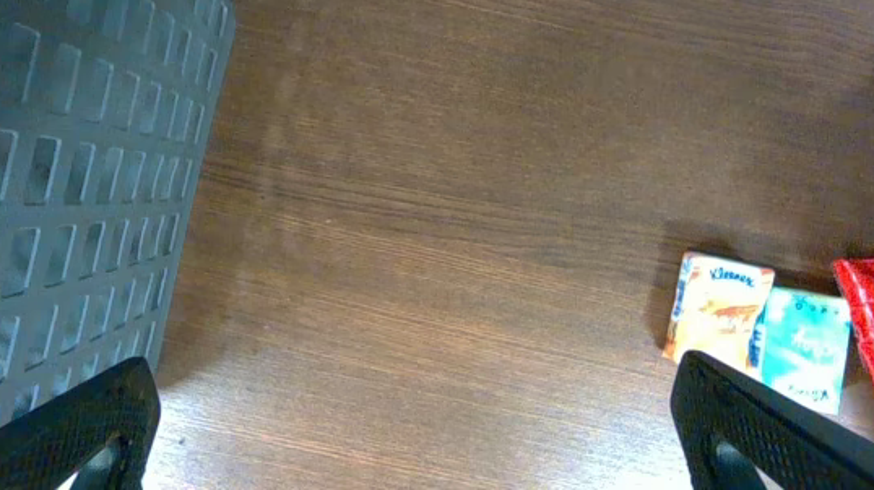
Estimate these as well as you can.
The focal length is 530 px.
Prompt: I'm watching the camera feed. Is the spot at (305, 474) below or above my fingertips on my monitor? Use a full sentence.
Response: In the 2D image, the spot at (305, 474) is below the fingertips.

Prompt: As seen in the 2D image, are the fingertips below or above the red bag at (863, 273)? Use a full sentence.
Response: The fingertips appear below the red bag at (863, 273) in the 2D image.

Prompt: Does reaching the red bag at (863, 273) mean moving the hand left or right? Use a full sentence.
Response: To bring the tool in line with the red bag at (863, 273), nudge it right.

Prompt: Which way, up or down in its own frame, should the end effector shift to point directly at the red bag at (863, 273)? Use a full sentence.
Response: For pointing at the red bag at (863, 273), the required vertical shift in gripper coordinates is down.

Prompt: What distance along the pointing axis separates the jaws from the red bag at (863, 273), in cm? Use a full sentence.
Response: Along the gripper's pointing direction, the red bag at (863, 273) lies ahead of the fingertips by 21.7 cm.

